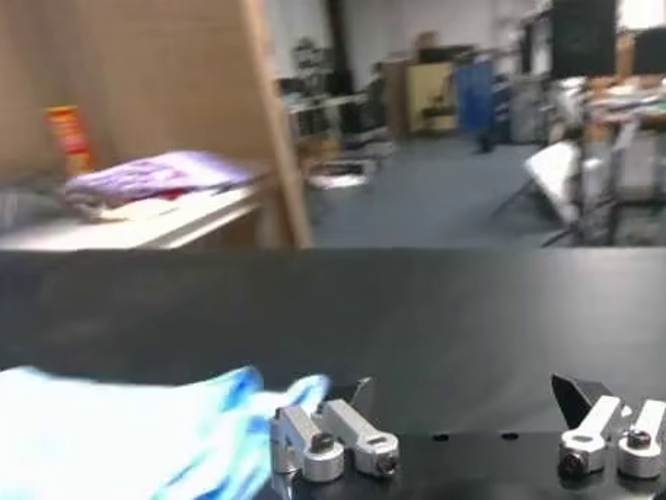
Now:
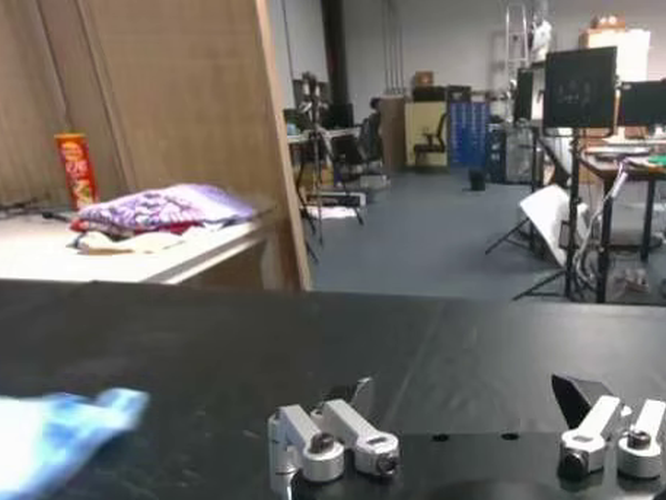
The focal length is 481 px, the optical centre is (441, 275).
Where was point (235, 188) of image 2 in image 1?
[228, 155]
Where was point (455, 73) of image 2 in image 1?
[458, 32]
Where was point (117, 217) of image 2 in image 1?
[106, 187]
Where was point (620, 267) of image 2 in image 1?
[632, 223]
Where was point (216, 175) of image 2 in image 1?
[211, 143]
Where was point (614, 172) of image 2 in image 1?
[621, 122]
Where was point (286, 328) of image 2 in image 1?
[271, 284]
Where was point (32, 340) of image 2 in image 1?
[22, 305]
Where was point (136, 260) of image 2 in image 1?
[127, 227]
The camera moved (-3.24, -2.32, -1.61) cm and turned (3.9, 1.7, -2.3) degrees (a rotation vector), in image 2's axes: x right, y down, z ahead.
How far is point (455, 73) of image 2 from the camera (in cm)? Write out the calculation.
Same point in image 1: (458, 32)
Lens distortion: small
Corrected for the turn = (458, 32) rotated by (-3.9, -1.7, 2.3) degrees = (452, 73)
Disparity in x = 452 − 455 = -3 px, too small to triangulate
Depth ≈ 712.6 cm
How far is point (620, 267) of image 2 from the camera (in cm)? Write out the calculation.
Same point in image 1: (632, 223)
Lens distortion: small
Corrected for the turn = (632, 223) rotated by (-3.9, -1.7, 2.3) degrees = (616, 264)
Disparity in x = 616 − 620 = -4 px, too small to triangulate
Depth ≈ 304.8 cm
